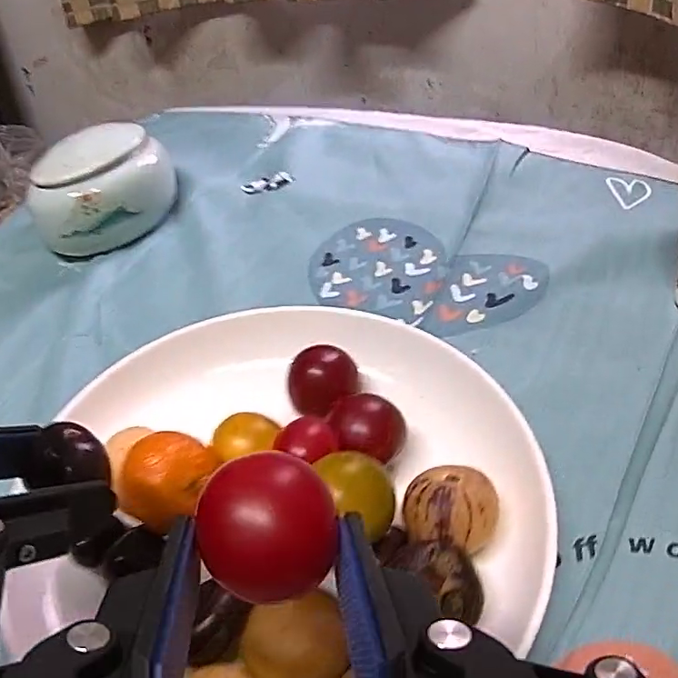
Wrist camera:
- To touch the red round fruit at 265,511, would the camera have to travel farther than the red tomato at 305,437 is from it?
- No.
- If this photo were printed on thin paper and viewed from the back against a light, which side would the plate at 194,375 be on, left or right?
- Right.
